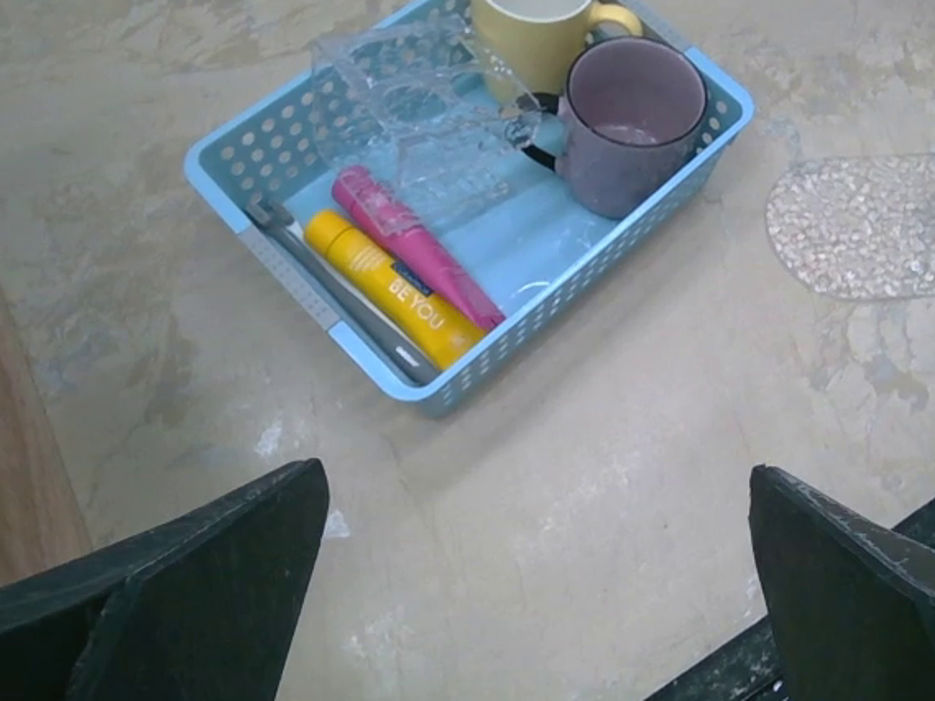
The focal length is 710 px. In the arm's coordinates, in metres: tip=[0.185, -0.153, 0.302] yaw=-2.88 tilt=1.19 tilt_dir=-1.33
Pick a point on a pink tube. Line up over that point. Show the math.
Pink tube: at (380, 215)
Going straight down, the gripper lands at: (528, 570)
Offset right in the picture ≈ -0.101 m
Offset up in the picture ≈ 0.217 m
Picture right, in the arm's axes = (cos(yaw), sin(yaw)) = (cos(-2.88), sin(-2.88)) = (-0.966, -0.259)
Picture up, in the arm's axes = (-sin(yaw), cos(yaw)) = (0.259, -0.966)
Move = offset right × picture right + offset up × picture up = -0.101 × (-0.966, -0.259) + 0.217 × (0.259, -0.966) = (0.154, -0.183) m
Goal = tip + move = (0.185, -0.153) + (0.154, -0.183) = (0.339, -0.336) m
Distance to move = √(0.154² + (-0.183)²) = 0.239 m
Already lined up (within 0.02 m)? 0.239 ≥ 0.02, so no
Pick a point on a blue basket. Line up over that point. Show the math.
Blue basket: at (255, 160)
Going straight down, the gripper lands at: (528, 570)
Offset right in the picture ≈ -0.180 m
Offset up in the picture ≈ 0.244 m
Picture right, in the arm's axes = (cos(yaw), sin(yaw)) = (cos(-2.88), sin(-2.88)) = (-0.966, -0.259)
Picture up, in the arm's axes = (-sin(yaw), cos(yaw)) = (0.259, -0.966)
Move = offset right × picture right + offset up × picture up = -0.180 × (-0.966, -0.259) + 0.244 × (0.259, -0.966) = (0.237, -0.189) m
Goal = tip + move = (0.185, -0.153) + (0.237, -0.189) = (0.422, -0.342) m
Distance to move = √(0.237² + (-0.189)²) = 0.303 m
Already lined up (within 0.02 m)? 0.303 ≥ 0.02, so no
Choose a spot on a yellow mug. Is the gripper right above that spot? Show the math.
Yellow mug: at (534, 10)
Going straight down, the gripper lands at: (528, 570)
Offset right in the picture ≈ -0.005 m
Offset up in the picture ≈ 0.343 m
Picture right, in the arm's axes = (cos(yaw), sin(yaw)) = (cos(-2.88), sin(-2.88)) = (-0.966, -0.259)
Picture up, in the arm's axes = (-sin(yaw), cos(yaw)) = (0.259, -0.966)
Move = offset right × picture right + offset up × picture up = -0.005 × (-0.966, -0.259) + 0.343 × (0.259, -0.966) = (0.094, -0.330) m
Goal = tip + move = (0.185, -0.153) + (0.094, -0.330) = (0.279, -0.483) m
Distance to move = √(0.094² + (-0.330)²) = 0.343 m
Lined up (within 0.02 m)? 0.343 ≥ 0.02, so no
